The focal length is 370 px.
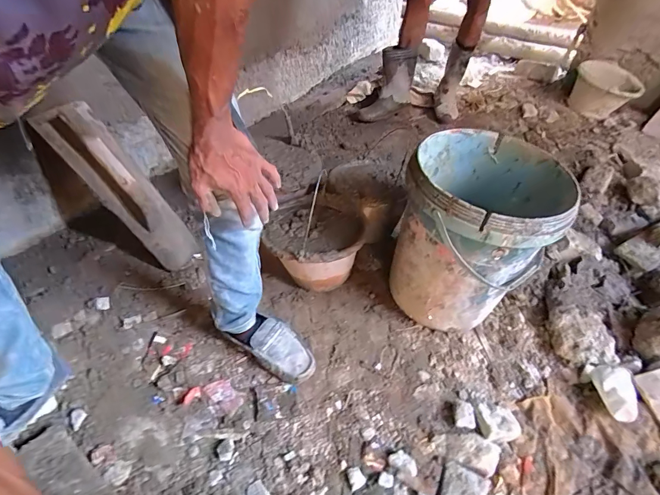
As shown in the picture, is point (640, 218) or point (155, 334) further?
point (640, 218)

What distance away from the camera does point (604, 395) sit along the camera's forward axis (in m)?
0.735

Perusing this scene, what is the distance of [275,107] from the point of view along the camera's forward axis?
62.33 inches

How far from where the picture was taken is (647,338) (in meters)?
0.840

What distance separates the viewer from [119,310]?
92.1cm

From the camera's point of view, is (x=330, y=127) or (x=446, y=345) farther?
(x=330, y=127)

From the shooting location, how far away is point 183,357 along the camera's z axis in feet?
2.778

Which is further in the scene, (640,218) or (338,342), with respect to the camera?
(640,218)

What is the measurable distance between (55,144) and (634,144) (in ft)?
6.425

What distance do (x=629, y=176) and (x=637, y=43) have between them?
657mm

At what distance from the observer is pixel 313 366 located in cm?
81.6

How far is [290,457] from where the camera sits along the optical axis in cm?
70.7

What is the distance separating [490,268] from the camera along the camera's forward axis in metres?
0.696

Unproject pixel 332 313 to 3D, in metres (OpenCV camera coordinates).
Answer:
(0.005, 0.165, 0.926)

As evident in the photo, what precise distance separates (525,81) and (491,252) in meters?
1.543

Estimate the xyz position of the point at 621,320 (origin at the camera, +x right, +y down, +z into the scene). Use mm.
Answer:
(734, 184, 942)

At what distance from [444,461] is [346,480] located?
0.599ft

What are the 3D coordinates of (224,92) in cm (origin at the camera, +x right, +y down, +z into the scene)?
(-12.6, -18.5, 44.7)

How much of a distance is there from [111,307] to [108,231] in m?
0.317

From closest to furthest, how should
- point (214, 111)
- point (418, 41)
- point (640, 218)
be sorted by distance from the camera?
1. point (214, 111)
2. point (640, 218)
3. point (418, 41)

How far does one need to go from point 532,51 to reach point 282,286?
1870 millimetres

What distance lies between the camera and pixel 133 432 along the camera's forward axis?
2.395 ft

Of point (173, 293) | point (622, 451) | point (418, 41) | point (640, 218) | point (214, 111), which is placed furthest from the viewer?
point (418, 41)
